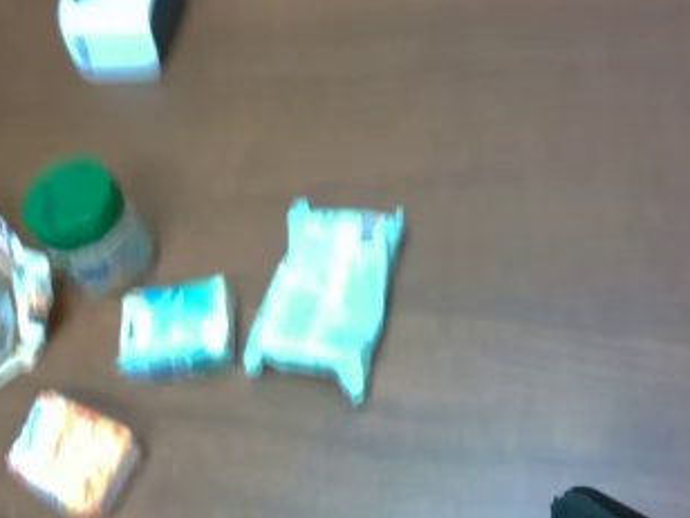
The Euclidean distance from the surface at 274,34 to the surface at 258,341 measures 31 centimeters.
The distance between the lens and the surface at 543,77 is 55 centimeters.
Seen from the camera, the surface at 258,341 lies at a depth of 44 centimeters.
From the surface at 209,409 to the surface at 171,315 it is 6 centimeters.
